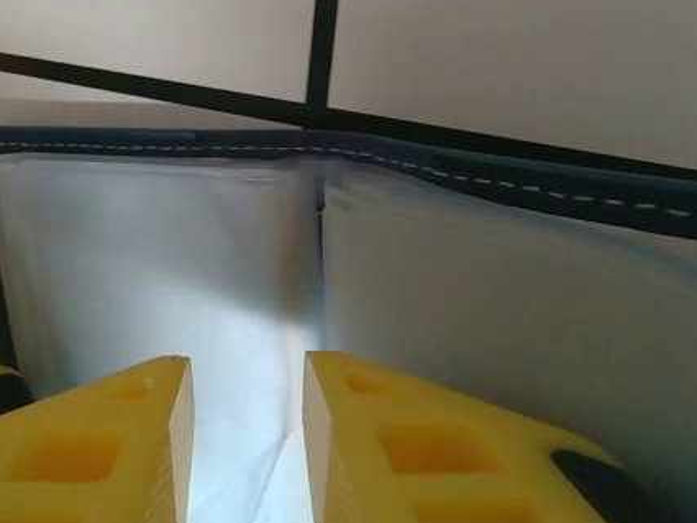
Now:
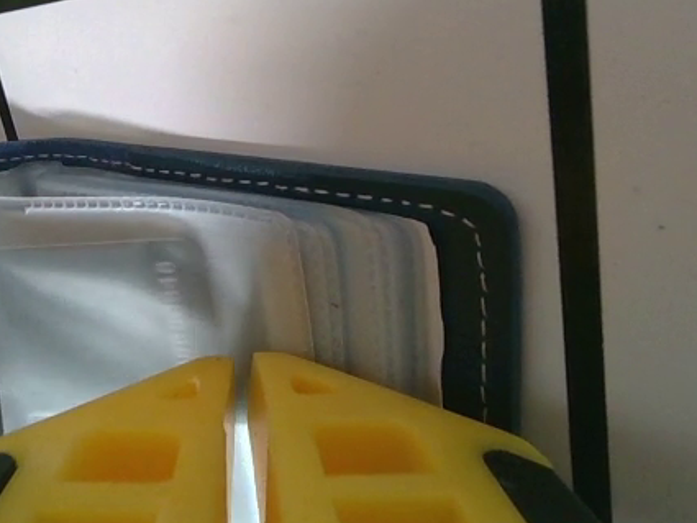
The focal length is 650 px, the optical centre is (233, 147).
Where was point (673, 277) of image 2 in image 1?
out of view
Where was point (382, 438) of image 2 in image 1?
on the gripper
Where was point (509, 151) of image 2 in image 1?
out of view
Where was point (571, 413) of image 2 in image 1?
out of view
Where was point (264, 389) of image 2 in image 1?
on the gripper
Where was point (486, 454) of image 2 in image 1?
on the gripper
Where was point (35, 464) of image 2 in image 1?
on the gripper
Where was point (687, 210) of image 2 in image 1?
out of view
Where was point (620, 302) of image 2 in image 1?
out of view
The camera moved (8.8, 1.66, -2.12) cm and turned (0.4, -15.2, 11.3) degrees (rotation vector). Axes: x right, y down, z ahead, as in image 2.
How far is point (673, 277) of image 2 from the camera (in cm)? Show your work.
Match in image 1: out of view, so can't triangulate
Estimated depth ≈ 6.3 cm
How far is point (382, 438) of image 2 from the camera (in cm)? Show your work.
Match in image 1: it moves with the camera, so can't triangulate
Estimated depth ≈ 7.0 cm
